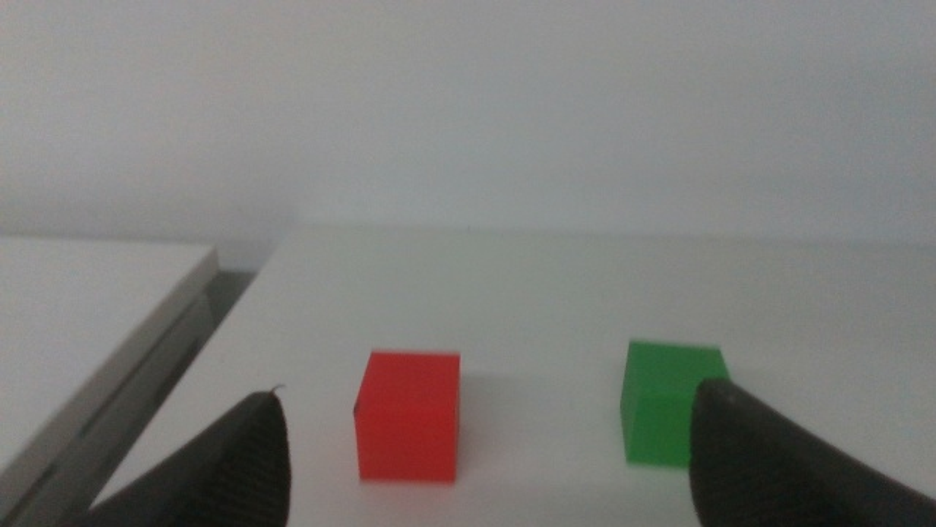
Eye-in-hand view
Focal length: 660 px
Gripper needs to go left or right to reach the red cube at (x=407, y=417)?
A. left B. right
A
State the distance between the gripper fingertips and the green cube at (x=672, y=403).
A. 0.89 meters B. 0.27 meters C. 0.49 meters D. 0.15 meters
B
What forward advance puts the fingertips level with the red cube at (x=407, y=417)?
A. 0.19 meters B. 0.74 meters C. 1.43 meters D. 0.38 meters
A
